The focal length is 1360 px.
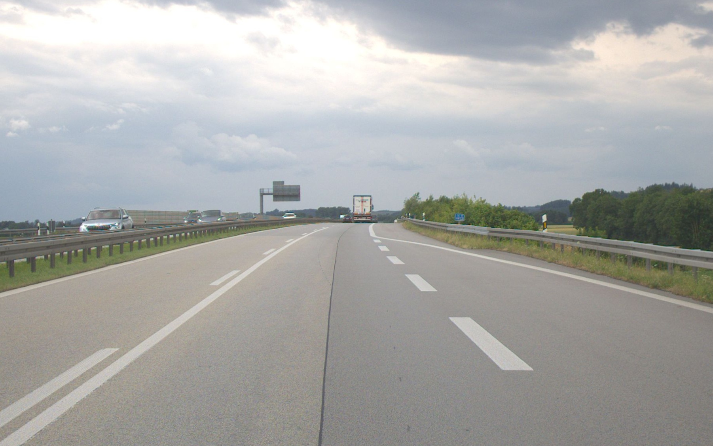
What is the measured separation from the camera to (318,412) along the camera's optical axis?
10.1 m

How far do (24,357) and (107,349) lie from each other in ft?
3.67

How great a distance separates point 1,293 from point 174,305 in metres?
4.22

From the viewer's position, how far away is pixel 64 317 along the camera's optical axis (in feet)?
59.3

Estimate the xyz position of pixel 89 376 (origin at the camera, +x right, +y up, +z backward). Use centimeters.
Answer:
(-237, -135, -1199)

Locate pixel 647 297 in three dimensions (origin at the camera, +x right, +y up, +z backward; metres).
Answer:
(4.86, -1.24, -22.70)

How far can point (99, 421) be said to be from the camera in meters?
9.50

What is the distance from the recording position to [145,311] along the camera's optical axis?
62.1ft

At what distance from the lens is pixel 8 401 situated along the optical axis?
10420 millimetres

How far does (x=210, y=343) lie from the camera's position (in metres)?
14.9

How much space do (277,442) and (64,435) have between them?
1.43m

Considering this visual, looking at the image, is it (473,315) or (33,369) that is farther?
(473,315)

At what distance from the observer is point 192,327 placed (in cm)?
1684

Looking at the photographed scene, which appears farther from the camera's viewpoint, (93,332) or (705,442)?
(93,332)

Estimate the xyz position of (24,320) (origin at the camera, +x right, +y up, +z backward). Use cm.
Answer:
(-431, -125, -1756)

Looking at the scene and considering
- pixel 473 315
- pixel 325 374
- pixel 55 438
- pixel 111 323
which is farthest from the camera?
pixel 473 315

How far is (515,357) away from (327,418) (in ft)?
14.7

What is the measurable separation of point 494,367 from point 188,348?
3.42 meters

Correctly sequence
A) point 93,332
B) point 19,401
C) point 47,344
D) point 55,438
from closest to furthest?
point 55,438, point 19,401, point 47,344, point 93,332

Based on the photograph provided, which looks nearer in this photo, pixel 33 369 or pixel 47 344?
pixel 33 369

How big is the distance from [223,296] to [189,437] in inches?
525

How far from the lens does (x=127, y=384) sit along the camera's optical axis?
37.5ft

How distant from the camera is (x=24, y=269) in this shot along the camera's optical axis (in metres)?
27.6
